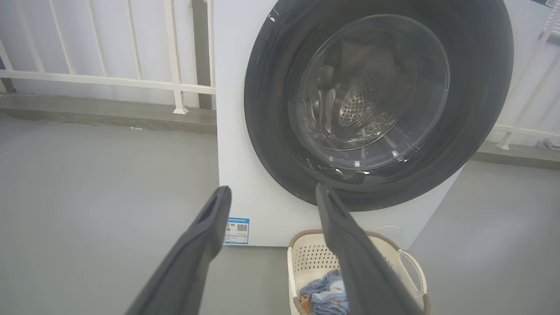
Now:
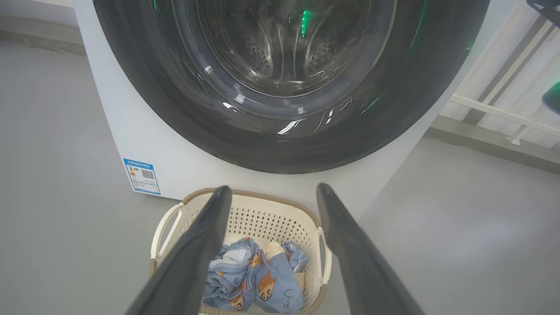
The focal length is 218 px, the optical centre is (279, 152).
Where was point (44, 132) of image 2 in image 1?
[114, 202]
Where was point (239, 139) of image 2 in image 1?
[335, 188]
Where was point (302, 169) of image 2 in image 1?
[382, 204]
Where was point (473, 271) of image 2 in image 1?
[511, 266]
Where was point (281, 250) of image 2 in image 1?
hidden
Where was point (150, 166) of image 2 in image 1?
[247, 220]
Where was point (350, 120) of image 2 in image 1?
[419, 164]
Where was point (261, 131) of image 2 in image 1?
[349, 181]
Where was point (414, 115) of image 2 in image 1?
[466, 155]
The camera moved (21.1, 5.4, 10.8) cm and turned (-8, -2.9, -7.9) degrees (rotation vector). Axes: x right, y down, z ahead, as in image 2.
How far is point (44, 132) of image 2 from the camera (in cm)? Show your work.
Match in image 1: (114, 202)
Lens distortion: too large to triangulate
Depth ≈ 65.2 cm
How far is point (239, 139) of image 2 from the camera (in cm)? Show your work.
Match in image 1: (335, 188)
Lens distortion: small
With the camera's turn undone = (335, 188) rotated by (8, 2.9, 7.9) degrees = (343, 166)
Parallax in x = 343 - 239 = 104 px
Pixels from centre = 343 - 279 = 64 px
Depth = (focal length · move right - pixels from centre · move ahead) / parallax = (218 · 21.1 - 64 · 10.8) / 104 = (4599.8 - 691.2) / 104 = 3908.6 / 104 = 37.6 cm
